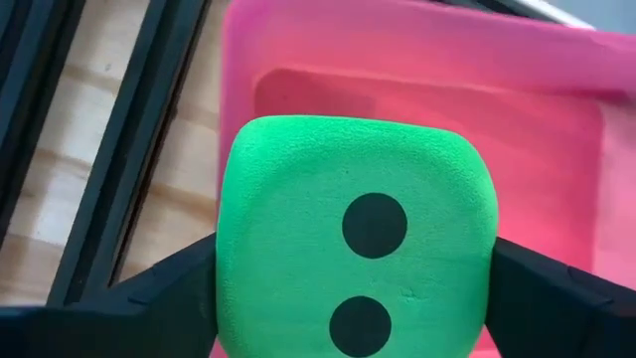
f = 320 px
Q1. How distant is the bright green die from the gripper fingertips? (in inches) A rough figure will do.
A1. 1 inch.

